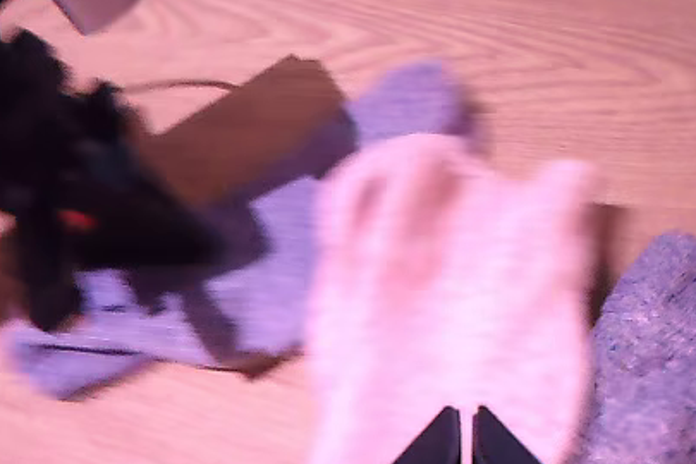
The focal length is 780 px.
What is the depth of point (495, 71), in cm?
39.6
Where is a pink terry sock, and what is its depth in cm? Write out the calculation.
Pixel: (442, 298)
Opposite edges: (320, 401), (583, 408)
Span in the image = sqrt((583 - 320)^2 + (408 - 401)^2) = 263 px
Real span: about 10.6 cm
Depth = focal length * real span / span in the image = 780 * 10.6 / 263 = 31.4 cm
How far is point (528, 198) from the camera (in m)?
0.320
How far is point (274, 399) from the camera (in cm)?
32.9
